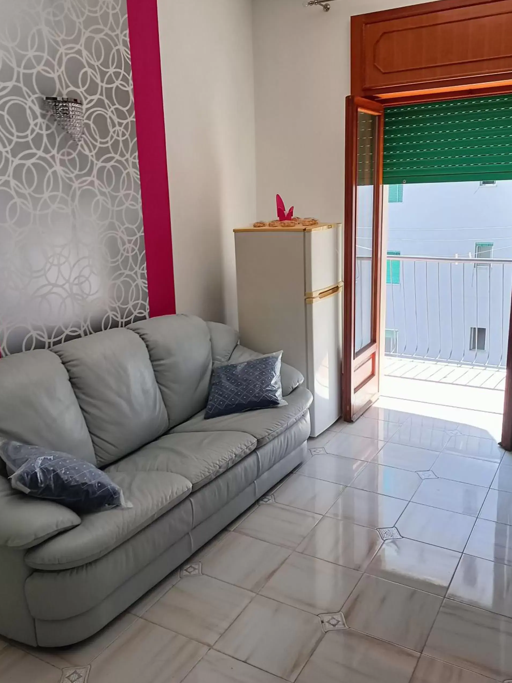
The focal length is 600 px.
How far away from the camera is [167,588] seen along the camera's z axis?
261cm

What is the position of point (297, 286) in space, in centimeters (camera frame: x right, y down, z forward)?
(26, -35, 382)

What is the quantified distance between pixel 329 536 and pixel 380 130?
2.92 meters

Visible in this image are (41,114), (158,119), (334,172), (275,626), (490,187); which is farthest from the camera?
(490,187)

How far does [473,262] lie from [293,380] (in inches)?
105

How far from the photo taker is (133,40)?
11.3ft

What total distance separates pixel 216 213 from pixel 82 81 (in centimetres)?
138

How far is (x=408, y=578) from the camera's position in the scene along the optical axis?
2.64 meters

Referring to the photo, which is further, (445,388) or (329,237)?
(445,388)

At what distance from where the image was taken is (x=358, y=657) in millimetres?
2204

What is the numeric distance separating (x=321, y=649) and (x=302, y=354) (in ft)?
6.46

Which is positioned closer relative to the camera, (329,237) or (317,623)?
(317,623)

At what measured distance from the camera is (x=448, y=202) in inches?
224

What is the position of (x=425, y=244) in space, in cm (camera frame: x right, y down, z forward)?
(163, -94, 583)

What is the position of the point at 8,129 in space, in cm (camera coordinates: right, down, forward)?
(-114, -98, 275)

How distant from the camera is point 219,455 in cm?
289

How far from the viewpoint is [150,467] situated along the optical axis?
2.85 m

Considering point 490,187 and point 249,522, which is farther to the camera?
point 490,187

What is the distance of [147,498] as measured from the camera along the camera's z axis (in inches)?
97.2

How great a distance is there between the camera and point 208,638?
2.31m

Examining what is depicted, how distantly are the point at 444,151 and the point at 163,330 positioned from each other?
2544 millimetres

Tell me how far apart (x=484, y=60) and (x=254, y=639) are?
3.49 meters

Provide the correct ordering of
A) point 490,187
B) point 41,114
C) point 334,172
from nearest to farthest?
point 41,114 < point 334,172 < point 490,187
